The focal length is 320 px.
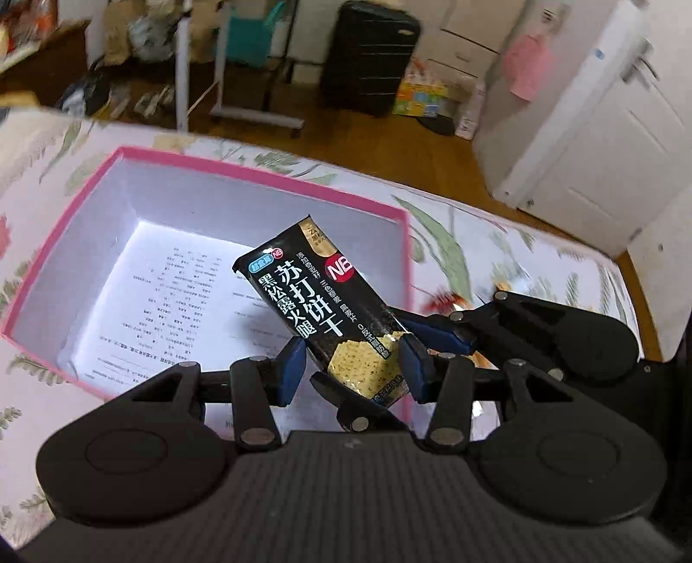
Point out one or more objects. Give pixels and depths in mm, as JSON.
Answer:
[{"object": "pink-rimmed white box", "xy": [260, 178], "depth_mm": 267}, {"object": "black soda-cracker packet", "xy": [320, 303], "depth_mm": 169}, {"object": "white door", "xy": [606, 130], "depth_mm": 928}, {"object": "floral sheet", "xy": [476, 243], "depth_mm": 453}, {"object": "printed sheet", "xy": [173, 312], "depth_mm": 278}]

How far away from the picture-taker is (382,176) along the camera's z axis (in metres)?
1.21

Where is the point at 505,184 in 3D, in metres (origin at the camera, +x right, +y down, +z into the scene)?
(0.689, -0.364, 1.283)

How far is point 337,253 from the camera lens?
0.603 ft

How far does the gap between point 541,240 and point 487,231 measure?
0.435 feet

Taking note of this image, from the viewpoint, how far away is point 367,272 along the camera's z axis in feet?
1.16

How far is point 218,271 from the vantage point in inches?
12.46

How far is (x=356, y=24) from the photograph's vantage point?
105.9 cm

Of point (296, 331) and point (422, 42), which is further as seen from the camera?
point (422, 42)

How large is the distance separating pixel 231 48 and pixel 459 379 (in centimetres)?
140.1

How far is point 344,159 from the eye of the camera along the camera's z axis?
1.20m

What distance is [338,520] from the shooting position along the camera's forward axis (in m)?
0.04

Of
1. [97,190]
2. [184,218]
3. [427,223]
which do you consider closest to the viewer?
[97,190]

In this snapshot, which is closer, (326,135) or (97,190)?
(97,190)

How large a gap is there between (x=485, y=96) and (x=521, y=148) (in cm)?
50.7

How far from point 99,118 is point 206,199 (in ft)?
2.89

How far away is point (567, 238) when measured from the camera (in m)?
1.41

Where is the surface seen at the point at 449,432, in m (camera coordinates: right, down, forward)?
(0.021, 0.035, 0.060)
